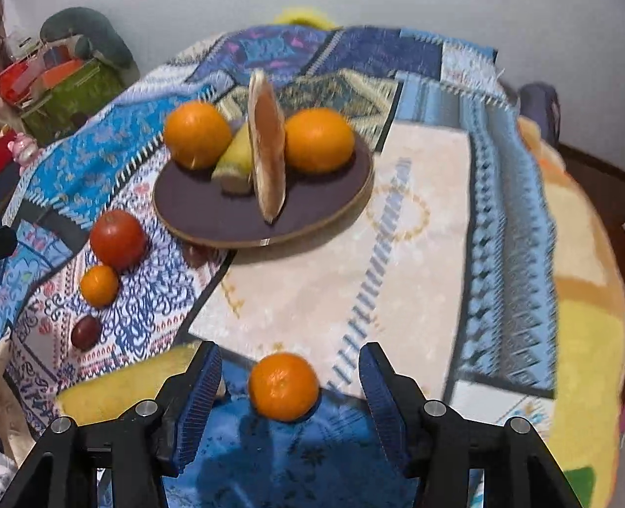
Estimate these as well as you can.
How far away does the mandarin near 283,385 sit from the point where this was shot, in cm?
Approximately 14.0 centimeters.
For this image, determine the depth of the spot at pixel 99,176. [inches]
Somewhere near 11.7 inches.
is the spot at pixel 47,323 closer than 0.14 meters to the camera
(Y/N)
N.
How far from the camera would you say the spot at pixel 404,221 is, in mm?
It's 229 millimeters away.
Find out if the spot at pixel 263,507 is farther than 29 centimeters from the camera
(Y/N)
N.
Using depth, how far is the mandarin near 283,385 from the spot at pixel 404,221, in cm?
Just about 15.3 centimeters.
